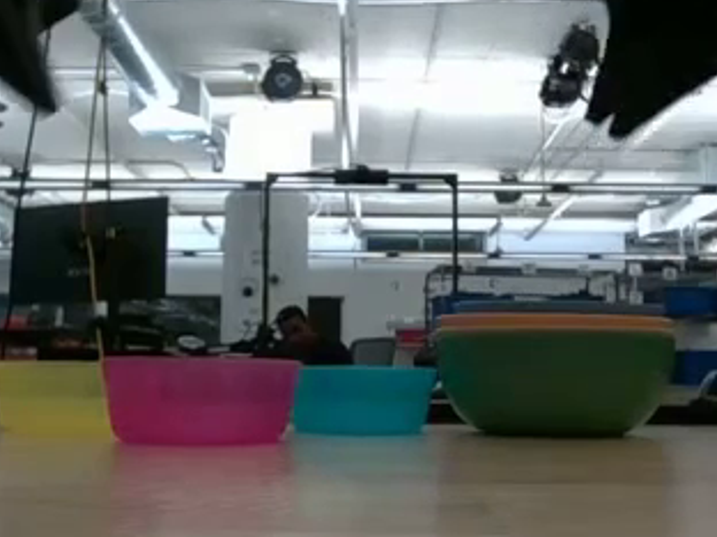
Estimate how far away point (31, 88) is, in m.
0.36
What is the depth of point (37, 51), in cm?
38.0
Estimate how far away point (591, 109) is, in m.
0.47
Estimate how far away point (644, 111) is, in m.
0.48
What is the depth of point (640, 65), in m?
0.44
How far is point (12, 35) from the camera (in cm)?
35.1
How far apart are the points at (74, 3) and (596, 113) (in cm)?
32.5
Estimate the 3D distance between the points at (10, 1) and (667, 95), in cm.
38.5
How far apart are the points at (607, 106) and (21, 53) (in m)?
0.33
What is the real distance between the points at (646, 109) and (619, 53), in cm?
4.7
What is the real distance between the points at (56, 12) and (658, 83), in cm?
37.8
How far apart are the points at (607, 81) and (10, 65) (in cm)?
33.4
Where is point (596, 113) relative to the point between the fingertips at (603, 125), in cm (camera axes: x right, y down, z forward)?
-0.9, -0.3, -1.6
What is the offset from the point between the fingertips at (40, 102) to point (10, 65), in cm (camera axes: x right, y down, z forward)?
-0.7, -1.3, -1.7
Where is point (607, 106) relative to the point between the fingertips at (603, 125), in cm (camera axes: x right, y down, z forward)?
-0.4, -0.6, -2.3
